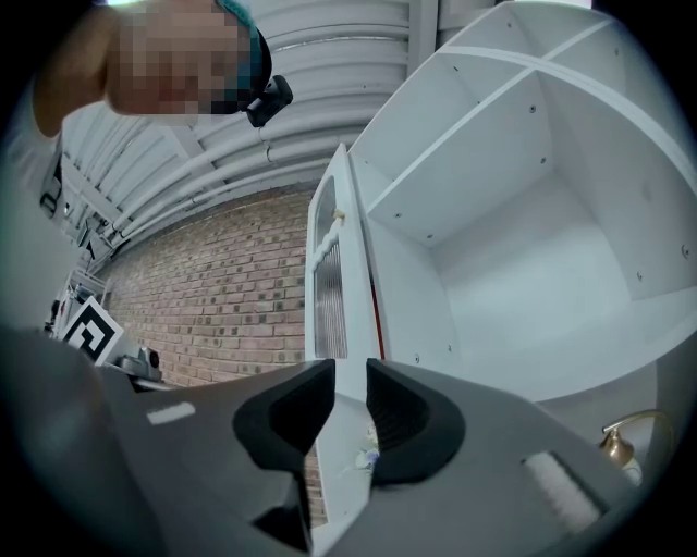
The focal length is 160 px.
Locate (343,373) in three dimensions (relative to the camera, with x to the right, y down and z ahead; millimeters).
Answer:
(-8, 154, 237)

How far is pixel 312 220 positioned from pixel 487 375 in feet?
2.291

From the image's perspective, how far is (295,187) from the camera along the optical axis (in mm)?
1141

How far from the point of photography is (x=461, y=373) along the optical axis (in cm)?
29.7

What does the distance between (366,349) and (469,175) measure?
33.7 centimetres

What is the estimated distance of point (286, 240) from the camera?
912mm

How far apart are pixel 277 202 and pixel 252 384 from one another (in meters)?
1.265

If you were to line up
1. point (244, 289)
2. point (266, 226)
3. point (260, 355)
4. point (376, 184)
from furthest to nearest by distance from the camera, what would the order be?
point (266, 226)
point (244, 289)
point (260, 355)
point (376, 184)

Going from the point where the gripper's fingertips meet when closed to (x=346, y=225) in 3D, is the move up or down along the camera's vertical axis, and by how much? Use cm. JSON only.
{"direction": "up", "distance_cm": 15.1}

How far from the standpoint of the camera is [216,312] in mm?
752

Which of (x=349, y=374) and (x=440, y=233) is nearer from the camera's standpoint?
(x=349, y=374)

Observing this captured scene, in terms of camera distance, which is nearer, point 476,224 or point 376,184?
point 476,224

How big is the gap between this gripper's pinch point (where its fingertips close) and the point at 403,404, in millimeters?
54

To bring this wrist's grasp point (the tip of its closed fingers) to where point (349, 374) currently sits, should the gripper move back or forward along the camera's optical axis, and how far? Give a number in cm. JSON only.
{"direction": "forward", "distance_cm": 11.8}

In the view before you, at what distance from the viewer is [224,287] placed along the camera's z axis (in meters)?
0.813

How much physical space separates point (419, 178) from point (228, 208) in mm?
1501

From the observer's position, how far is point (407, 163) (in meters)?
0.486

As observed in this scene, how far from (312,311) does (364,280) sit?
0.799ft

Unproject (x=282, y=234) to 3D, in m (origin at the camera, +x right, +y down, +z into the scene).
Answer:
(-0.401, -0.252, 0.939)

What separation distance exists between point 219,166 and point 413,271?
190.1 cm

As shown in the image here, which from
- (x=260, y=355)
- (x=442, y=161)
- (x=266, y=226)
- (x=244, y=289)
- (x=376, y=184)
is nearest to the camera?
(x=442, y=161)

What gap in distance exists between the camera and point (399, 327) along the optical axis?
9.22 inches

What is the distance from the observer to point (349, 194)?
1.097 ft

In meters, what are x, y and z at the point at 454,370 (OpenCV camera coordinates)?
(0.222, 0.199, 0.282)

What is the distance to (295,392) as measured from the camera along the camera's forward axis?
6.7cm

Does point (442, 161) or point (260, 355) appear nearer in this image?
point (442, 161)

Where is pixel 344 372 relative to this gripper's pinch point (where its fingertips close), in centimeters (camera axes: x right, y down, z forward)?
(0.0, 9.8, 12.8)
